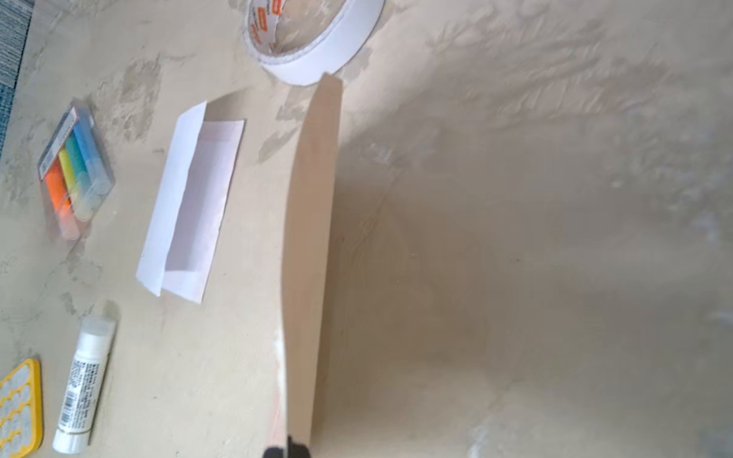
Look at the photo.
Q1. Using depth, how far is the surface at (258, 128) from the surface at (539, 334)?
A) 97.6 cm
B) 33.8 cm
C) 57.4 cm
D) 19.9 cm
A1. D

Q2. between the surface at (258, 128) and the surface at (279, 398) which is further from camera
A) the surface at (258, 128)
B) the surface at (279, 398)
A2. A

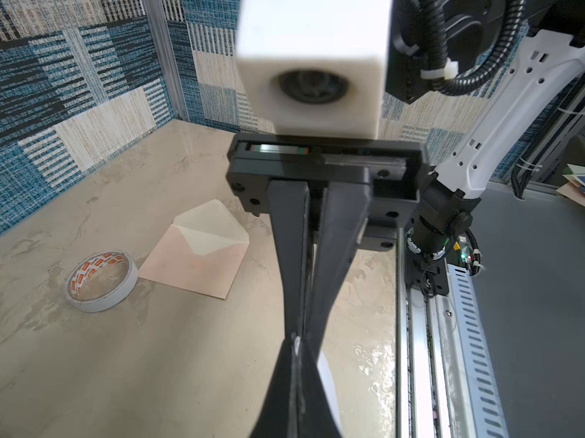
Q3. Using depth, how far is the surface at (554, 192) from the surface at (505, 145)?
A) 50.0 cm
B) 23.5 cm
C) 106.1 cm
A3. A

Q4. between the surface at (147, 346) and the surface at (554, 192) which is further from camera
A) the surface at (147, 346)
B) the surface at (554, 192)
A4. B

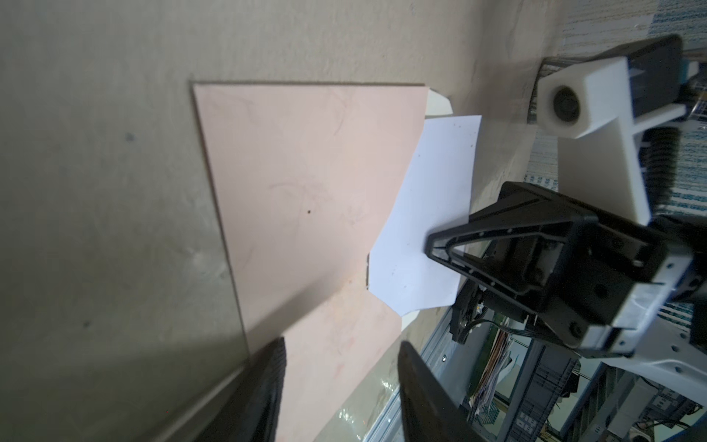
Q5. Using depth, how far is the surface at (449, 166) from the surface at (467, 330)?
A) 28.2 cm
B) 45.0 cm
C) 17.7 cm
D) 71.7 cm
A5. A

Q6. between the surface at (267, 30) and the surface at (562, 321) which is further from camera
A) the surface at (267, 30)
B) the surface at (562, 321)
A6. B

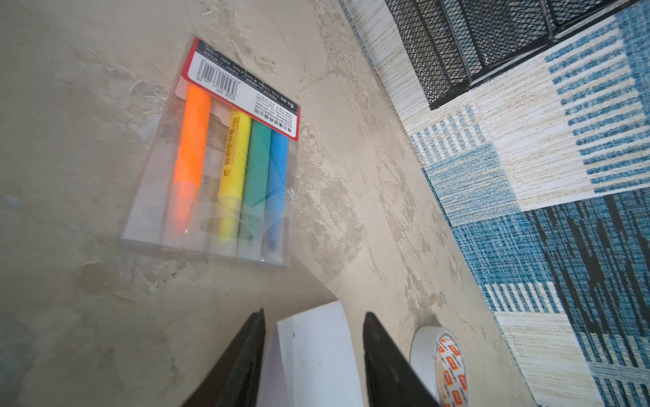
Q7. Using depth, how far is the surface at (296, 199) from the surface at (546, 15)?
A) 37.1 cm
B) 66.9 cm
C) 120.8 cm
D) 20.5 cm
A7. A

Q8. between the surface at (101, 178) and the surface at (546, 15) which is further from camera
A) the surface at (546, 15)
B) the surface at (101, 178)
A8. A

